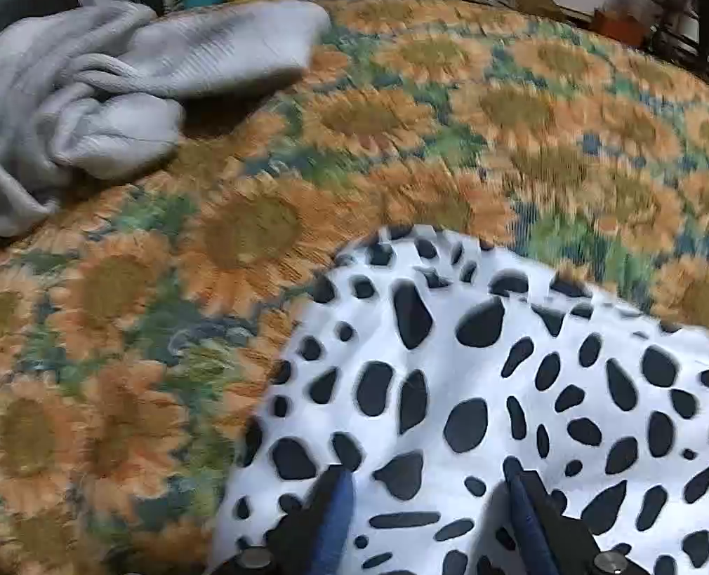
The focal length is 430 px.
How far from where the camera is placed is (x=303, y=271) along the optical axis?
6.75 inches

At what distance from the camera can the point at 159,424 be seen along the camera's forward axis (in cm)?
13.9

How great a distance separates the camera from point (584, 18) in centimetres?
155.4

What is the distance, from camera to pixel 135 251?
0.191m

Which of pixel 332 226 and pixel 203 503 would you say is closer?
pixel 203 503

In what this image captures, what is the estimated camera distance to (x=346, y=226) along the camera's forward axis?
0.605 ft

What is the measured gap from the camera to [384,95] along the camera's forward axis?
0.243 m

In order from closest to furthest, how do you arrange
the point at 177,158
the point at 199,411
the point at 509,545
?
the point at 509,545 < the point at 199,411 < the point at 177,158

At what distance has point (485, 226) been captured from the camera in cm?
17.8

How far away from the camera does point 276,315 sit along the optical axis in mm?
160

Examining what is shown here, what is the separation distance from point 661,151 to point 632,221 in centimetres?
8.2

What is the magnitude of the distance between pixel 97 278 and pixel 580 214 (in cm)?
22.9

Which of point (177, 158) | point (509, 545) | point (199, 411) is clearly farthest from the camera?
point (177, 158)

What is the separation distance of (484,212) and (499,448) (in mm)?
107

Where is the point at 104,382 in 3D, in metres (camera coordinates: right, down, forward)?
(-0.102, 0.033, 0.150)

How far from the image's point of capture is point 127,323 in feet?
0.549

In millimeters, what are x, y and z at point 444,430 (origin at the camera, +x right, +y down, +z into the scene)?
(25, 40, 116)

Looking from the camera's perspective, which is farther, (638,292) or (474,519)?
(638,292)

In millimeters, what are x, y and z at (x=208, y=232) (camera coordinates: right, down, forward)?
(-68, -27, 191)

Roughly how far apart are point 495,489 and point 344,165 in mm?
161

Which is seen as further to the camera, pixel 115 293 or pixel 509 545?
pixel 115 293

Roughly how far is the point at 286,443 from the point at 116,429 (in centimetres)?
7.4

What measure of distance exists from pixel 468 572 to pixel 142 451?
118 mm
